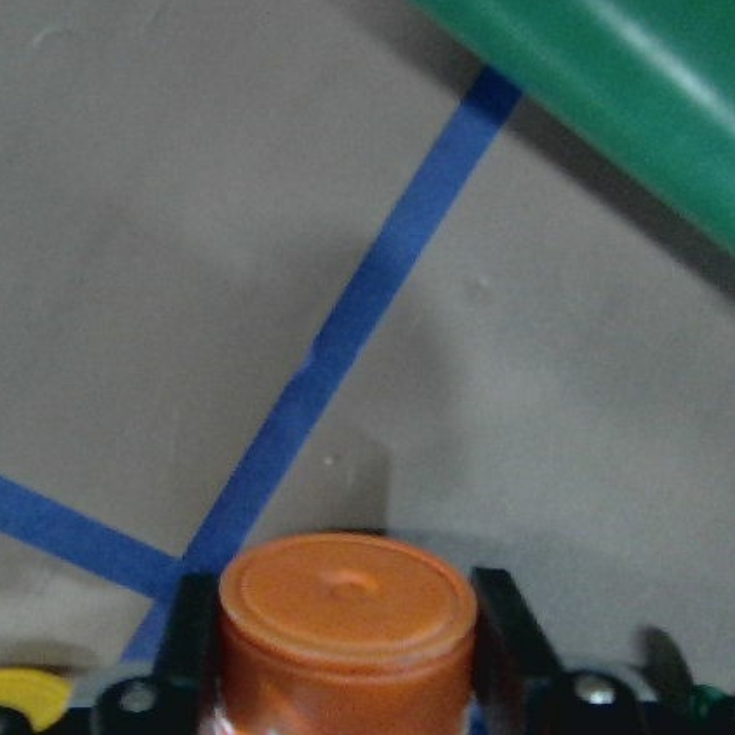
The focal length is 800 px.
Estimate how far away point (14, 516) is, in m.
0.157
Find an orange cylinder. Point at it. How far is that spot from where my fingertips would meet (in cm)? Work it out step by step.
Where the fingertips would meet: pixel (349, 610), depth ≈ 16.0 cm
Orange cylinder: pixel (346, 629), depth ≈ 12.8 cm
Forward = object depth - fingertip depth = 12.8 - 16.0 = -3.2 cm
Right of the fingertips ≈ -0.3 cm
Down from the fingertips ≈ -0.9 cm
Straight-line distance = √(forward² + right² + down²) = √((-3.2)² + (-0.3)² + (-0.9)²) = 3.3 cm
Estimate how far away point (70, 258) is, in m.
0.150
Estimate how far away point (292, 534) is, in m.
0.173
